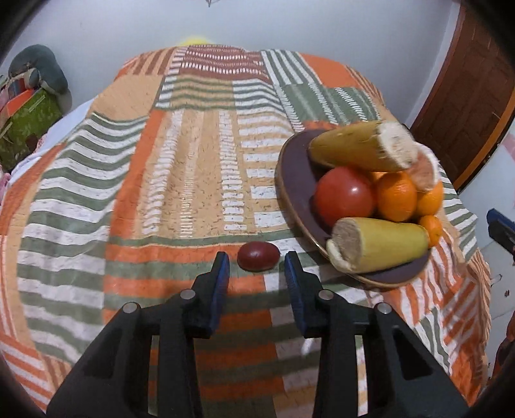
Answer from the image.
- If a bug swapped left and right in a detector, which object would it wrongly call the left one, the small dark red fruit @ column 256, row 256 or the red tomato @ column 344, row 193?
- the red tomato
- Suppose a sheet of paper hides the photo's left half. Would most of the red tomato @ column 344, row 193 be hidden?
- no
